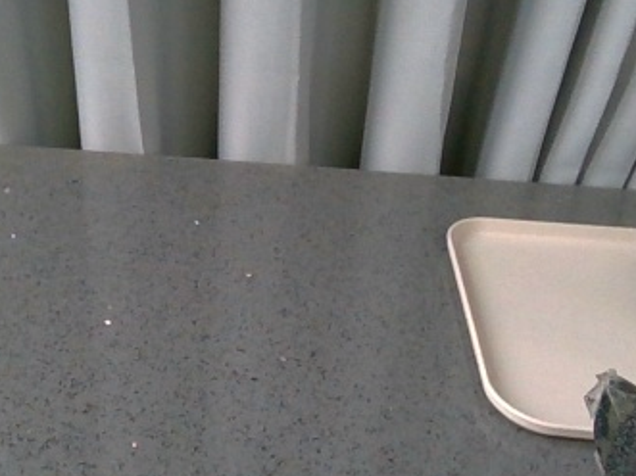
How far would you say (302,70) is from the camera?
0.650m

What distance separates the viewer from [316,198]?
65.3cm

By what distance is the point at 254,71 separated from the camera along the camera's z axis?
25.61 inches

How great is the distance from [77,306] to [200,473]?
163 mm

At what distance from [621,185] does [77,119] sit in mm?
499

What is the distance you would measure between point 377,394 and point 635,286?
0.233m

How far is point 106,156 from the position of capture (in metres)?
0.688

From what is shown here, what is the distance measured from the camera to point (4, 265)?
52.4 centimetres

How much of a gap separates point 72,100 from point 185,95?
0.109 metres

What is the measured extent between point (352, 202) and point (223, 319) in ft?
0.643

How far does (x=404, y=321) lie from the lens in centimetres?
51.6

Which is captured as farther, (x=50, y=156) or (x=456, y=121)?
(x=456, y=121)

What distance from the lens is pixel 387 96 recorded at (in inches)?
26.83

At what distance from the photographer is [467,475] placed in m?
0.409

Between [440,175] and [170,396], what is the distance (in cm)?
40.1

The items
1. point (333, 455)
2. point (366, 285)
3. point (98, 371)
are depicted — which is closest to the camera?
point (333, 455)

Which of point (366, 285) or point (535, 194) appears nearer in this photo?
point (366, 285)

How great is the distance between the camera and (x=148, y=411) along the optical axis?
419 millimetres

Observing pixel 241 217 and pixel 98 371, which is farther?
pixel 241 217

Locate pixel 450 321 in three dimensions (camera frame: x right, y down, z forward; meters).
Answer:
(0.085, 0.055, 0.521)

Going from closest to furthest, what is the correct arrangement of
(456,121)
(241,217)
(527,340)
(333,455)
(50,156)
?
(333,455)
(527,340)
(241,217)
(50,156)
(456,121)

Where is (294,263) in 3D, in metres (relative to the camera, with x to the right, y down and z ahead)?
(-0.018, 0.019, 0.562)

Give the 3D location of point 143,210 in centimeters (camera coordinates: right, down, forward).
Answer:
(-14.2, -2.3, 60.8)
